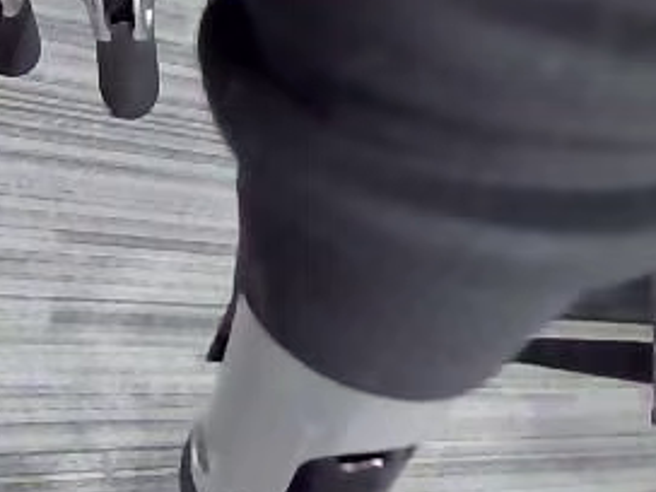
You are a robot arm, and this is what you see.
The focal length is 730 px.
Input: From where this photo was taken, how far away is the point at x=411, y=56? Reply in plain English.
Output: I'd say 66 mm.
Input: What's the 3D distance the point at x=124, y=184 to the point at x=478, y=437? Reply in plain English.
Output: That's roughly 510 mm.
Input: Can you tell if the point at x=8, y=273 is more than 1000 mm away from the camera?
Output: nope
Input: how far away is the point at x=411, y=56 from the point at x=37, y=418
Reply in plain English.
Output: I get 615 mm.
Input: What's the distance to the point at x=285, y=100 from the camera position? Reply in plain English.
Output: I'd estimate 75 mm.
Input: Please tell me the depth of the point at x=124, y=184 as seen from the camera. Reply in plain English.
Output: Depth: 634 mm.
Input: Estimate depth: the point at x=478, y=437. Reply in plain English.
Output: The point at x=478, y=437 sits about 885 mm away.
